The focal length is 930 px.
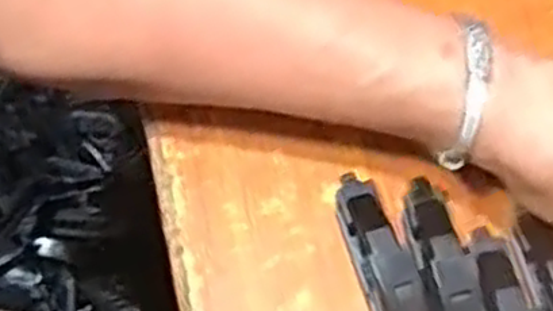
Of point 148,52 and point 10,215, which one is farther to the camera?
point 10,215

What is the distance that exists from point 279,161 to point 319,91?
72 millimetres

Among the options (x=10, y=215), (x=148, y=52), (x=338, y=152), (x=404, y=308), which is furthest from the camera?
(x=10, y=215)

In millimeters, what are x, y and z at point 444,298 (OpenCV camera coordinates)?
(65, 55, 360)

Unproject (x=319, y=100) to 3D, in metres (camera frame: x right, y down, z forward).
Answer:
(0.015, -0.019, 0.332)

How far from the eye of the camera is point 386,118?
13.15 inches

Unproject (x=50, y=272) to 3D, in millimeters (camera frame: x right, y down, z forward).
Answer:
(-182, 94, 743)

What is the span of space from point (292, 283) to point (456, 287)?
0.212ft

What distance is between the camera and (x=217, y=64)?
32.1 centimetres

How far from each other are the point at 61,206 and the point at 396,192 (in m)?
0.42

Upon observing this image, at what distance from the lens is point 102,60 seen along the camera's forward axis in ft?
1.05

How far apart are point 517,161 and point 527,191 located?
0.01 metres

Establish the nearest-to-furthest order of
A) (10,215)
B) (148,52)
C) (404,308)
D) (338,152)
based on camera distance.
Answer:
(148,52) < (404,308) < (338,152) < (10,215)

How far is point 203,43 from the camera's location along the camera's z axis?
31.6cm

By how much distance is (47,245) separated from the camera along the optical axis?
2.430ft

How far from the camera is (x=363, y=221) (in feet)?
1.24

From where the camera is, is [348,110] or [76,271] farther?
[76,271]

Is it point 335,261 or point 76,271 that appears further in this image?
point 76,271

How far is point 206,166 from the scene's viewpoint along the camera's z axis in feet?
1.27

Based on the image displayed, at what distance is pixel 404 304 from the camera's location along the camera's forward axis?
0.36m

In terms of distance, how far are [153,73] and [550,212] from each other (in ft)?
0.51

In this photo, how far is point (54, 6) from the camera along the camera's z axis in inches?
11.96

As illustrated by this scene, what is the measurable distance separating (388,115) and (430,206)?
65mm
